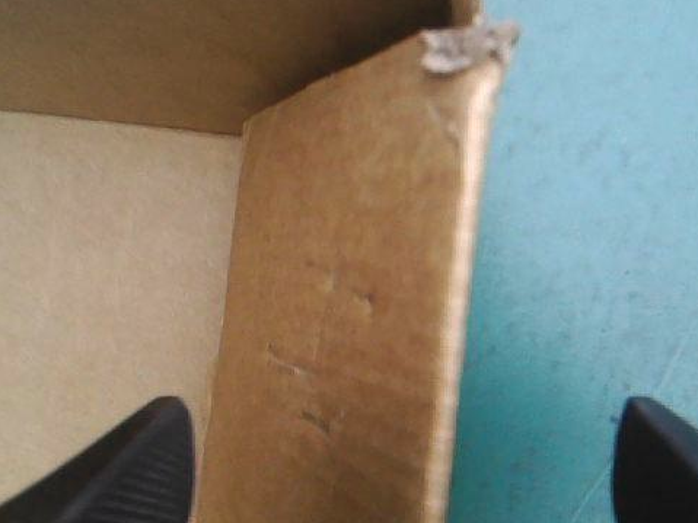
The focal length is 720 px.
From the camera, how far is the spot at x=497, y=306, in cm? Roughly is fine.
Answer:
20cm
What's the distance from my viewpoint to the spot at x=51, y=187, in cm? Roughly is fine.
Answer:
22cm
Please report the distance between the lens and the spot at x=40, y=472. I need it in cm. Roughly is fine.
Answer:
22cm
How far does the camera sit from the spot at x=128, y=128, in cm? Roughly is fine.
Answer:
22cm
